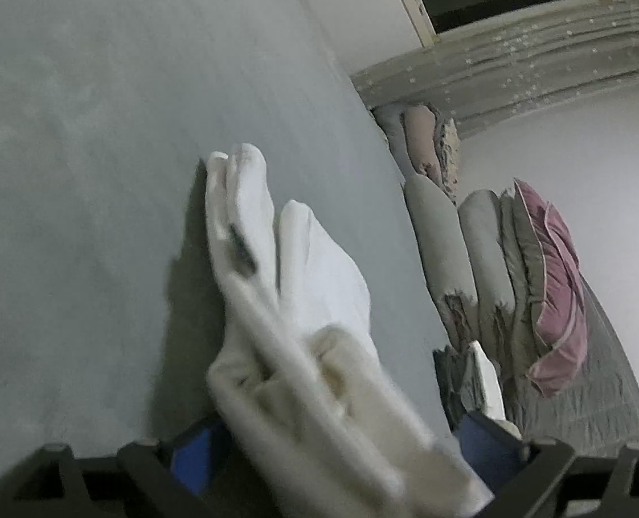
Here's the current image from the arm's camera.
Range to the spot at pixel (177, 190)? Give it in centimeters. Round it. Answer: roughly 22 centimeters
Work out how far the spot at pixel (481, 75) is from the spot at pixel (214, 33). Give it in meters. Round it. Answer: roughly 2.46 meters
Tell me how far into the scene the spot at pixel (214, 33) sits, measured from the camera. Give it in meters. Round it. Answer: roughly 0.35 meters
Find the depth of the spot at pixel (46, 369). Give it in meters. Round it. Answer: roughly 0.11 meters
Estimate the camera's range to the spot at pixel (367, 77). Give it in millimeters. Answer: roughly 2406 millimeters
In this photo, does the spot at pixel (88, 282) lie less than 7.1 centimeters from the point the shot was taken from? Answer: no
